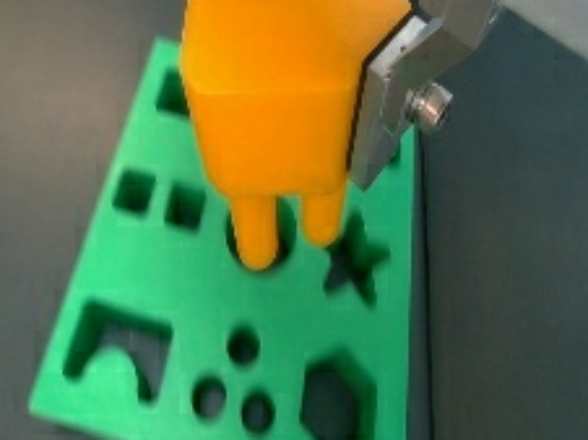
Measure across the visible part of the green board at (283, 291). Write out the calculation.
Physical size ≈ 22.7 cm
Opposite edges: (93, 225), (407, 335)
Apparent size = √((407 − 93)² + (335 − 225)²) = 333 px
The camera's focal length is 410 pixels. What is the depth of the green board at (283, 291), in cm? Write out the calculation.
Distance = focal length × physical size ÷ apparent size = 410 × 22.7 ÷ 333 = 27.9 cm
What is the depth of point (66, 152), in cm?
36.1
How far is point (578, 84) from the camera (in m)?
0.306
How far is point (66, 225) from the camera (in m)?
0.336
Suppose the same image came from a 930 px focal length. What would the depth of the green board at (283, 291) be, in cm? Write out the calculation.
Distance = focal length × physical size ÷ apparent size = 930 × 22.7 ÷ 333 = 63.4 cm
